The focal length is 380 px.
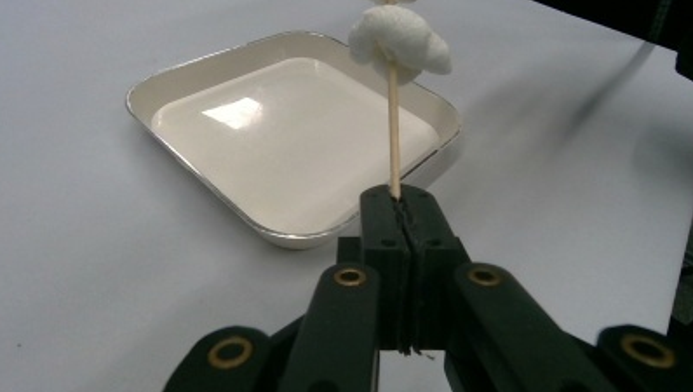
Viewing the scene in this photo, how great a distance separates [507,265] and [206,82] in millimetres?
207

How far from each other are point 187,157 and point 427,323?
165mm

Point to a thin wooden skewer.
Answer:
(394, 124)

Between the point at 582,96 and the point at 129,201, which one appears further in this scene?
the point at 582,96

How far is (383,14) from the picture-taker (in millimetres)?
107

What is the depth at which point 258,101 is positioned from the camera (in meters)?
0.241

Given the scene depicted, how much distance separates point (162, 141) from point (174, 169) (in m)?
0.019

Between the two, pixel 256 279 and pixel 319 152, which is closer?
pixel 256 279

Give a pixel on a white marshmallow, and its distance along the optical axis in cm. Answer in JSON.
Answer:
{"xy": [399, 40], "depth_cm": 10.8}

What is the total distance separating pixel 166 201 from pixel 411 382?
0.136m

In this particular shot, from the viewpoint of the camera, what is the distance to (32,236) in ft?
0.529

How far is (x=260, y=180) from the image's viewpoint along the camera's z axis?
0.644 feet

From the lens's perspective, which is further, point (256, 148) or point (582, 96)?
point (582, 96)

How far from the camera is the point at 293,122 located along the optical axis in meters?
0.231

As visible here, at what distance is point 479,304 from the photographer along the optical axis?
2.48 inches

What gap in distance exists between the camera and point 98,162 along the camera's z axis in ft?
0.634

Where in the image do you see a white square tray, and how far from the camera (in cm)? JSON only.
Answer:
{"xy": [272, 135], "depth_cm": 22.1}

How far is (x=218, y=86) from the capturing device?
247mm

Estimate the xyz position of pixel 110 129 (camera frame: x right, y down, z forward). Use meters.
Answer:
(-0.131, -0.037, 0.211)

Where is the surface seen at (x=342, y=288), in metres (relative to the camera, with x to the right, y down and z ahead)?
(-0.001, 0.017, 0.069)
